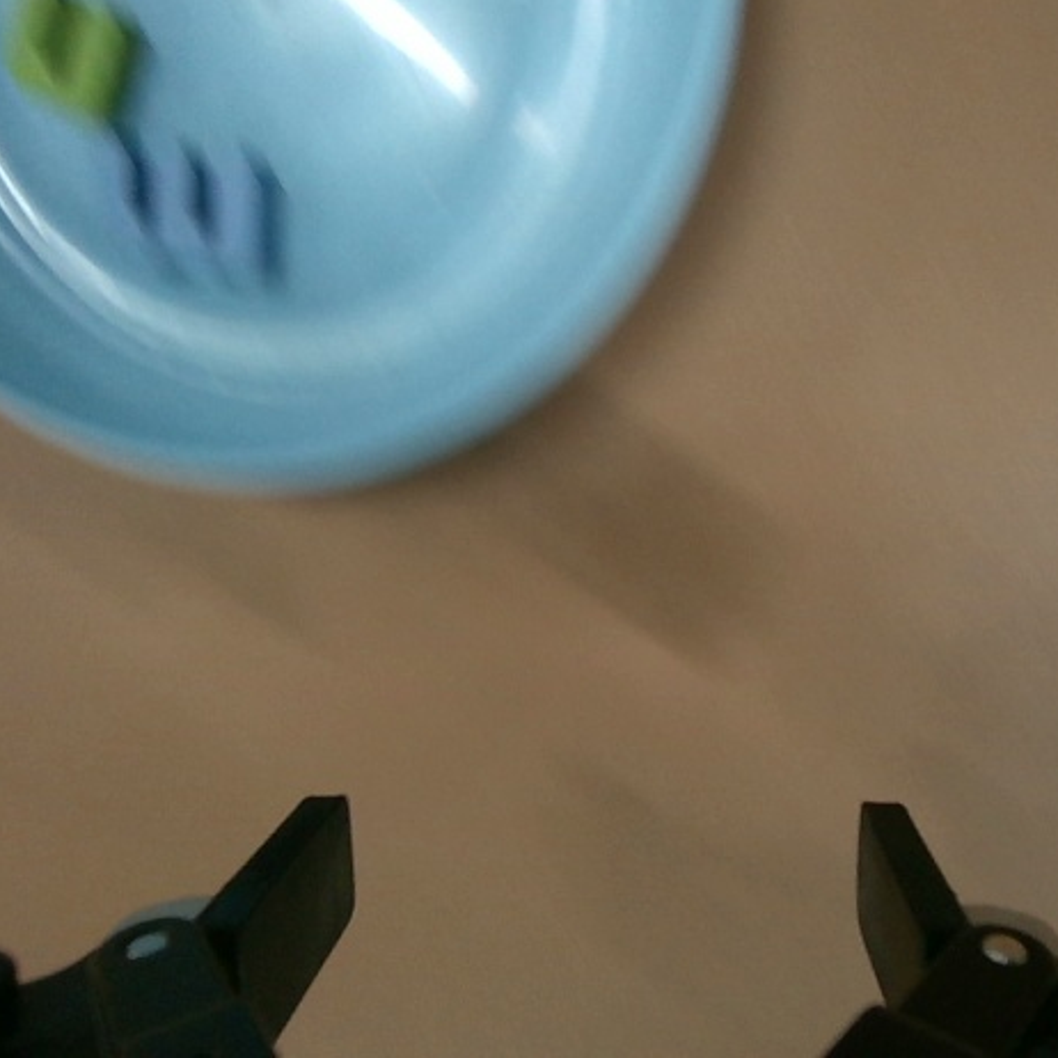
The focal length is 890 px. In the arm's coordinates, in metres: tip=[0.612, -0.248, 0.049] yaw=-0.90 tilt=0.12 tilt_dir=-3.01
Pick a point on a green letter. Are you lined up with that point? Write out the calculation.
Green letter: at (69, 40)
Spot straight below the gripper: (632, 728)
Gap right in the image: about -0.113 m
Gap up in the image: about 0.157 m
Image right, in the arm's axes = (cos(yaw), sin(yaw)) = (cos(-0.90), sin(-0.90)) = (0.622, -0.783)
Image up, in the arm's axes = (-sin(yaw), cos(yaw)) = (0.783, 0.622)
Move = gap right * image right + gap up * image up = -0.113 * (0.622, -0.783) + 0.157 * (0.783, 0.622) = (0.053, 0.186) m
New position = tip + move = (0.612, -0.248) + (0.053, 0.186) = (0.665, -0.062) m
Length of the move = sqrt(0.053^2 + 0.186^2) = 0.193 m
Lined up (within 0.02 m)? 0.193 >= 0.02, so no
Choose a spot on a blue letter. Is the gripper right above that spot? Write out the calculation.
Blue letter: at (207, 207)
Spot straight below the gripper: (632, 728)
Gap right in the image: about -0.090 m
Gap up in the image: about 0.123 m
Image right, in the arm's axes = (cos(yaw), sin(yaw)) = (cos(-0.90), sin(-0.90)) = (0.622, -0.783)
Image up, in the arm's axes = (-sin(yaw), cos(yaw)) = (0.783, 0.622)
Move = gap right * image right + gap up * image up = -0.090 * (0.622, -0.783) + 0.123 * (0.783, 0.622) = (0.040, 0.147) m
New position = tip + move = (0.612, -0.248) + (0.040, 0.147) = (0.652, -0.101) m
Length of the move = sqrt(0.040^2 + 0.147^2) = 0.152 m
Lined up (within 0.02 m)? 0.152 >= 0.02, so no
